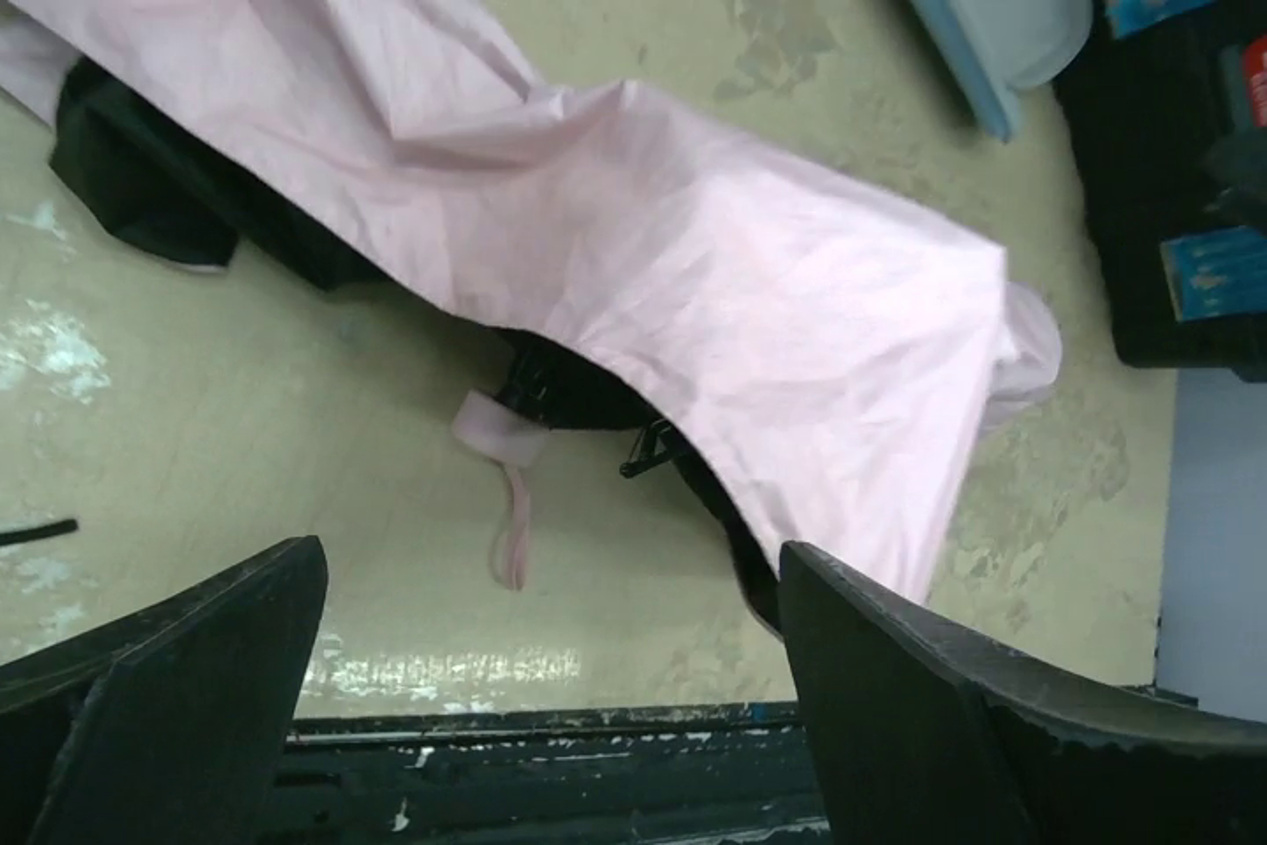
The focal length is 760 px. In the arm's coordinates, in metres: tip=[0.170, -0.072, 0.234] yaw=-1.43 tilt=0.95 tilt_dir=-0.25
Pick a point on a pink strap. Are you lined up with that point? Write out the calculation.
Pink strap: at (497, 432)
Where the gripper would land if lowered straight down: (335, 484)
Error right in the picture ≈ 0.066 m
Error up in the picture ≈ 0.025 m
Picture right, in the arm's axes = (cos(yaw), sin(yaw)) = (cos(-1.43), sin(-1.43)) = (0.140, -0.990)
Picture up, in the arm's axes = (-sin(yaw), cos(yaw)) = (0.990, 0.140)
Move = error right × picture right + error up × picture up = 0.066 × (0.140, -0.990) + 0.025 × (0.990, 0.140) = (0.034, -0.062) m
Goal = tip + move = (0.170, -0.072) + (0.034, -0.062) = (0.204, -0.134) m
Distance to move = √(0.034² + (-0.062)²) = 0.071 m
Lined up (within 0.02 m)? 0.071 ≥ 0.02, so no
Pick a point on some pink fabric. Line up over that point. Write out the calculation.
Pink fabric: at (718, 250)
Where the gripper would land if lowered straight down: (335, 484)
Error right in the picture ≈ 0.071 m
Error up in the picture ≈ 0.076 m
Picture right, in the arm's axes = (cos(yaw), sin(yaw)) = (cos(-1.43), sin(-1.43)) = (0.140, -0.990)
Picture up, in the arm's axes = (-sin(yaw), cos(yaw)) = (0.990, 0.140)
Move = error right × picture right + error up × picture up = 0.071 × (0.140, -0.990) + 0.076 × (0.990, 0.140) = (0.085, -0.060) m
Goal = tip + move = (0.170, -0.072) + (0.085, -0.060) = (0.255, -0.132) m
Distance to move = √(0.085² + (-0.060)²) = 0.104 m
Lined up before moving (within 0.02 m)? 0.104 ≥ 0.02, so no
